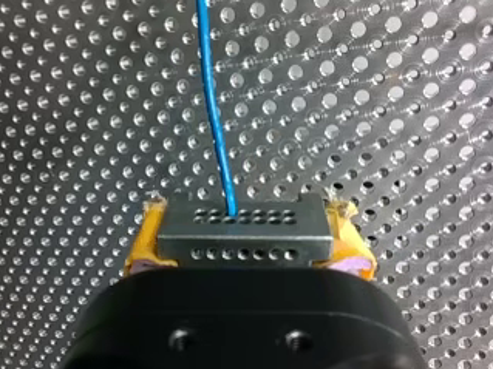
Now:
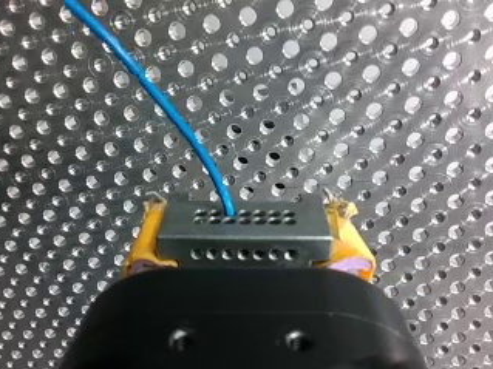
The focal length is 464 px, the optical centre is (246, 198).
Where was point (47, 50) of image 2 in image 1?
[244, 132]
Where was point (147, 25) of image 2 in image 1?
[337, 122]
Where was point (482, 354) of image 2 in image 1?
out of view
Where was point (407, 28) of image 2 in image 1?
out of view
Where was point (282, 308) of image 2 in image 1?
on the gripper
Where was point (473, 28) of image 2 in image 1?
out of view
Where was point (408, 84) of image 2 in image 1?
out of view
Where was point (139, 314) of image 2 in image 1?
on the gripper
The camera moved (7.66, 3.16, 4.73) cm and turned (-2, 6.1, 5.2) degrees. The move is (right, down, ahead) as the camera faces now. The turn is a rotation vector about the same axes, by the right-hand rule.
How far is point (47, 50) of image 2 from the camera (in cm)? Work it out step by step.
Match in image 1: (244, 132)
Lens distortion: small
Corrected for the turn = (244, 132) rotated by (2, -6.1, -5.2) degrees = (187, 118)
Shift in x = 187 - 47 = 140 px
Pixels from centre = 187 - 246 = -59 px
Depth = (focal length · move right - pixels from centre · move ahead) / shift = (464 · 7.66 - (-59) · 4.73) / 140 = (3554.24 - (-279.07)) / 140 = 3833.31 / 140 = 27.4 cm
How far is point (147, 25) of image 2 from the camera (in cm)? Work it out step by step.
Match in image 1: (337, 122)
Lens distortion: small
Corrected for the turn = (337, 122) rotated by (2, -6.1, -5.2) degrees = (279, 101)
Shift in x = 279 - 147 = 132 px
Pixels from centre = 279 - 246 = 33 px
Depth = (focal length · move right - pixels from centre · move ahead) / shift = (464 · 7.66 - 33 · 4.73) / 132 = (3554.24 - 156.09) / 132 = 3398.15 / 132 = 25.7 cm
